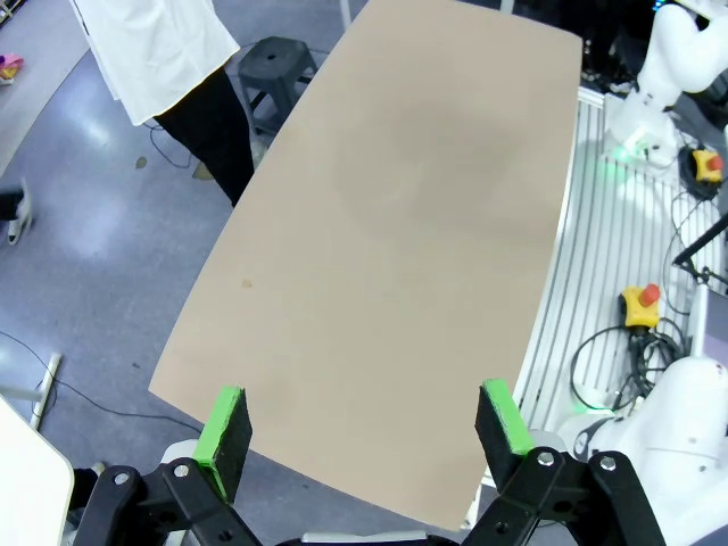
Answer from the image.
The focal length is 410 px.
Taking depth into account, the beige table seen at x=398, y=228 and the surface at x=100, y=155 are 7.4 ft apart.
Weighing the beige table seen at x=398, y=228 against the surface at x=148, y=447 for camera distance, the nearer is the beige table seen at x=398, y=228.
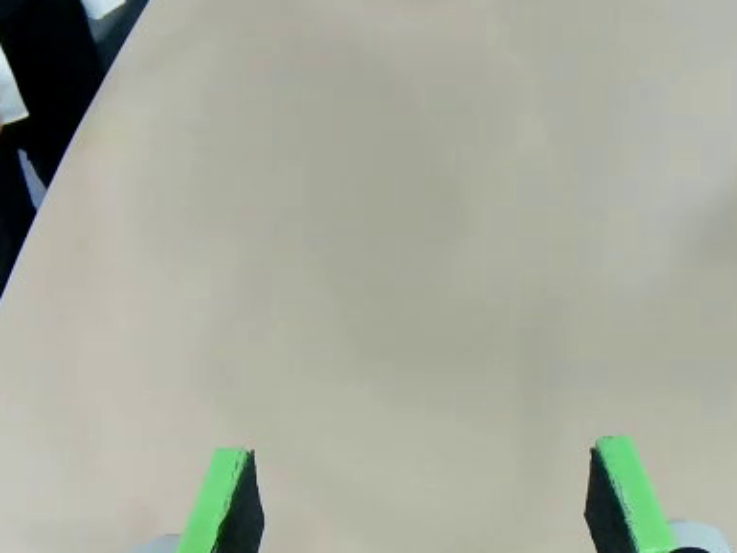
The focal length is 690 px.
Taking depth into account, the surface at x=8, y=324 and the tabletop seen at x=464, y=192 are 1.1 ft apart.
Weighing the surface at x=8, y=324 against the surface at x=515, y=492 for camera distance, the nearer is the surface at x=515, y=492.
